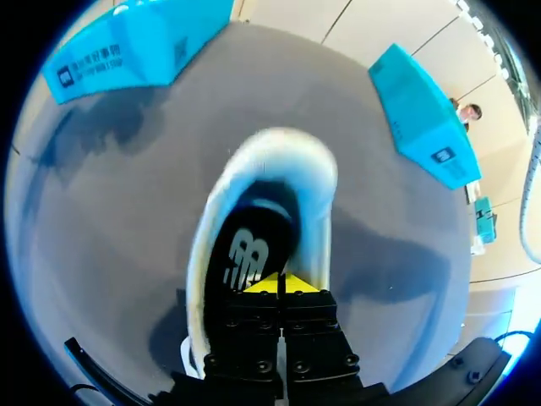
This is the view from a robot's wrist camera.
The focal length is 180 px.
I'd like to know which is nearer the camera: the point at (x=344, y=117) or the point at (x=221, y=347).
The point at (x=221, y=347).
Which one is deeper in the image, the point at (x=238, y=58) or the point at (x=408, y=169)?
The point at (x=408, y=169).
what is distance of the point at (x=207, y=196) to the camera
Roughly 16.2 centimeters.
